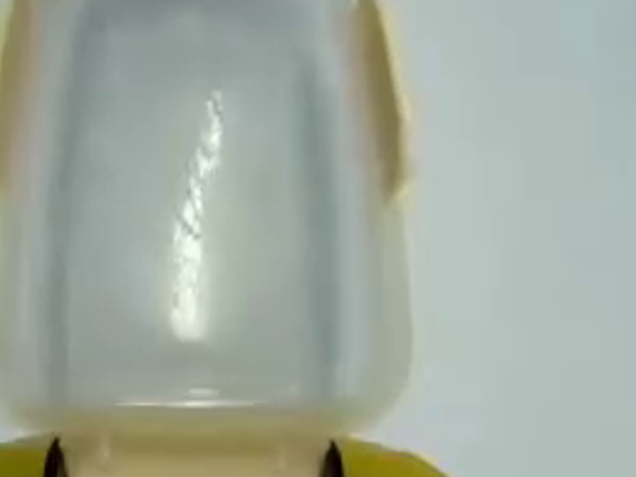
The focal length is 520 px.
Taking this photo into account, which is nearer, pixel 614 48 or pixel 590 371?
pixel 590 371

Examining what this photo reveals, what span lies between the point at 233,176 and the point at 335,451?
10.6cm

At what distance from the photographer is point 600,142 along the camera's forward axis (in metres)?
0.26

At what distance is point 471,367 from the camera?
21.2 centimetres

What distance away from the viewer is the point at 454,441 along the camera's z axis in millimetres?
203

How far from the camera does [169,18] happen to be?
7.62 inches

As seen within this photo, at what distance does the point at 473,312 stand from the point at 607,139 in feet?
0.46

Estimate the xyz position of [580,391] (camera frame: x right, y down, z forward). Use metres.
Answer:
(0.130, 0.072, 0.223)

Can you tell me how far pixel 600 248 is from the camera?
0.802ft

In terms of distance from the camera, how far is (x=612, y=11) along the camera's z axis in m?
0.30

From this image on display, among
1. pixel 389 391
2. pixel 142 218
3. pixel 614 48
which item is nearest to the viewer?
pixel 142 218

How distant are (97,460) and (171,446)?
1.8 centimetres

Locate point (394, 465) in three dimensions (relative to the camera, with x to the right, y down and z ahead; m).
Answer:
(0.017, 0.045, 0.098)

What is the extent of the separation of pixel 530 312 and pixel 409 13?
0.15m

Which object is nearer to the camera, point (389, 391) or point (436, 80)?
point (389, 391)

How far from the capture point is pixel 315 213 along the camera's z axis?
0.18m

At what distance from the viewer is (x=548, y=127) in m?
0.25

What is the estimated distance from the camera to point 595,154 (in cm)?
25.9

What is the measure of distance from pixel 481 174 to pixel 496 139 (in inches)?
0.86

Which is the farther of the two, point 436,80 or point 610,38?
point 610,38

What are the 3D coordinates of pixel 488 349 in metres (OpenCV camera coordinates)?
(0.075, 0.047, 0.215)

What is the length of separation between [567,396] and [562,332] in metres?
0.03

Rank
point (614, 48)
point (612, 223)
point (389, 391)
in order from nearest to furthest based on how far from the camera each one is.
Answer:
point (389, 391) < point (612, 223) < point (614, 48)
